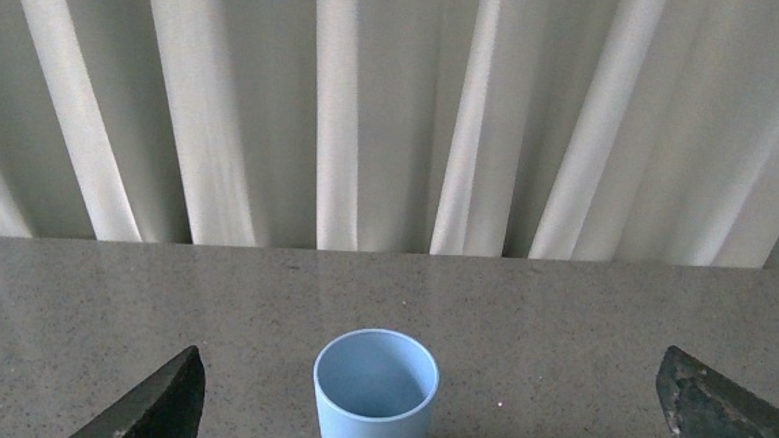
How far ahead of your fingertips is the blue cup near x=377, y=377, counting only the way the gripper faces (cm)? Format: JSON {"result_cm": 21.2}
